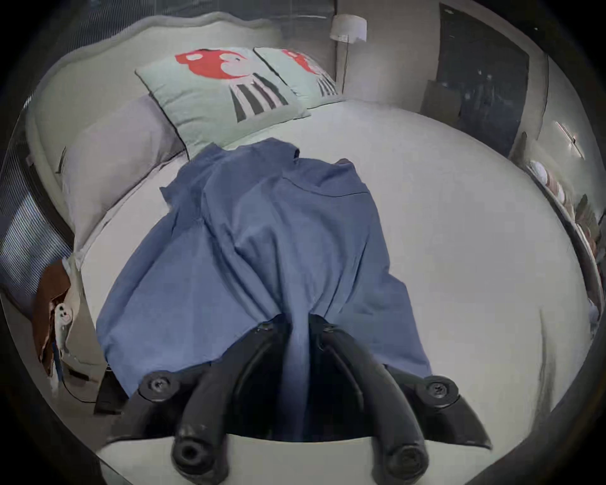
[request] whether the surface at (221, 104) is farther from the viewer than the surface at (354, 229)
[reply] Yes
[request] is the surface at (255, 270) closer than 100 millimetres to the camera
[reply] No
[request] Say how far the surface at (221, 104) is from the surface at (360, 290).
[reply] 432 millimetres
